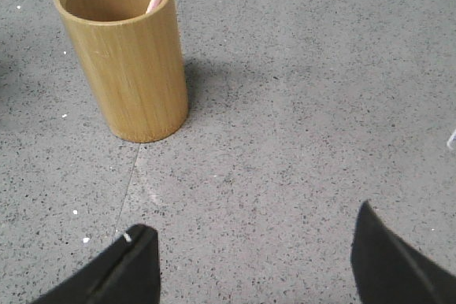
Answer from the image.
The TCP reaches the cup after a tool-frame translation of 8.6 cm to the left, 3.6 cm up and 17.6 cm forward.
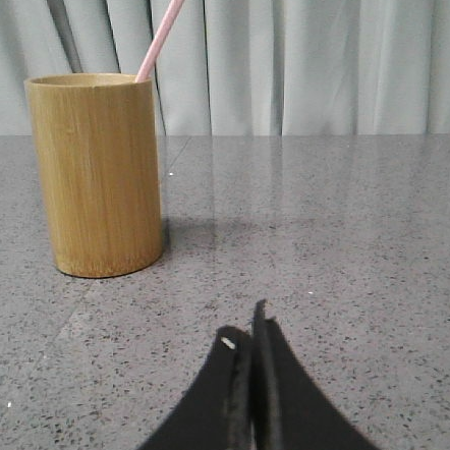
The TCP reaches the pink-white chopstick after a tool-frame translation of 5.3 cm to the left, 7.9 cm up and 26.0 cm forward.
